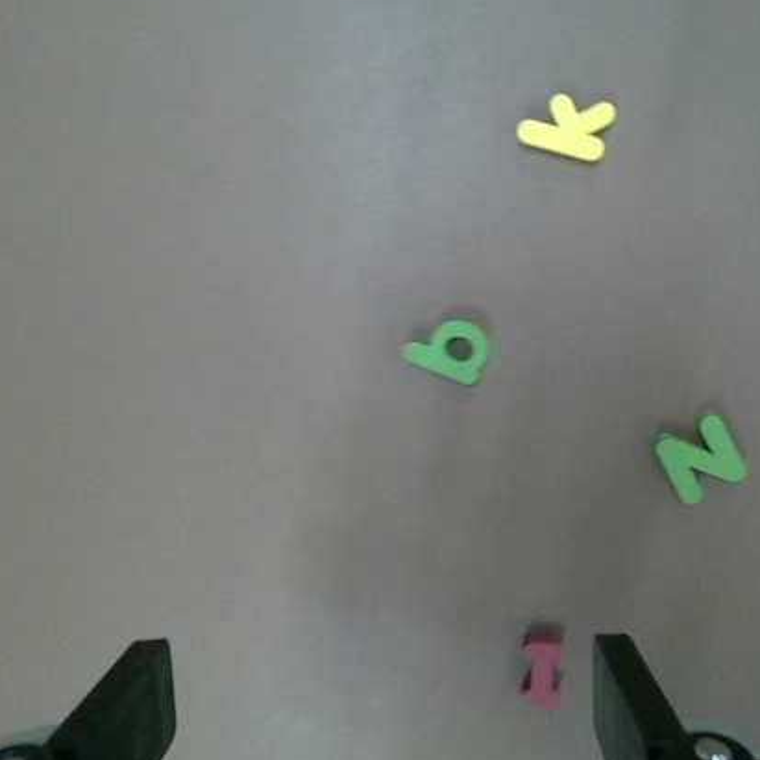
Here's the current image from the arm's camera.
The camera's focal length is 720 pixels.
How far does the TCP still need to travel forward to reach the level of the small green letter at pixel (433, 355), in mm?
Answer:
142
Are you pointing at the small green letter at pixel (433, 355) closely enough that the miss is under 40 mm?
Answer:
nope
